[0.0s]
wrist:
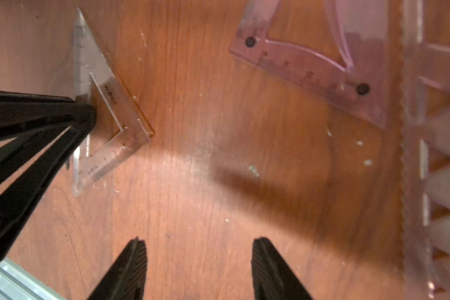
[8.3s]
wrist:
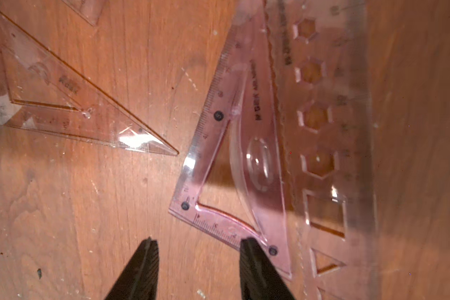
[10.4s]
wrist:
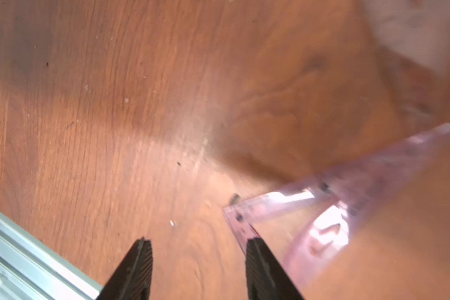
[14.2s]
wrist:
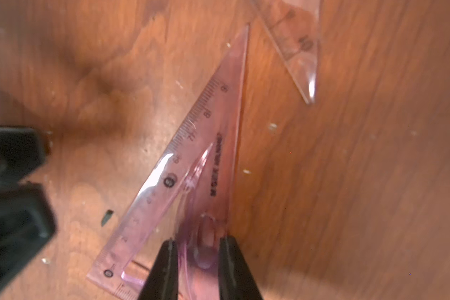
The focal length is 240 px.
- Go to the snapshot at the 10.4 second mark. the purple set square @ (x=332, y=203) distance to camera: 12.6 cm
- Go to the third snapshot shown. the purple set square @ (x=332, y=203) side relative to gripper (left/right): Right
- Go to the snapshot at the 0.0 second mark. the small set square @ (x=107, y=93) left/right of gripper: Left
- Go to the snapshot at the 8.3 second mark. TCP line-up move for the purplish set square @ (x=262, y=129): Right 2.4 cm; up 3.9 cm
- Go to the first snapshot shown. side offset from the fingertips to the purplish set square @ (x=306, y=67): Right 4.1 cm
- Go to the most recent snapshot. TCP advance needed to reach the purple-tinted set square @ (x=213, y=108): 1.2 cm
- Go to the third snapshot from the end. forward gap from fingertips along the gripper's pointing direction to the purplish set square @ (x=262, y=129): 2.7 cm
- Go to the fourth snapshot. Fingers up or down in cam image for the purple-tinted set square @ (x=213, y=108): Up
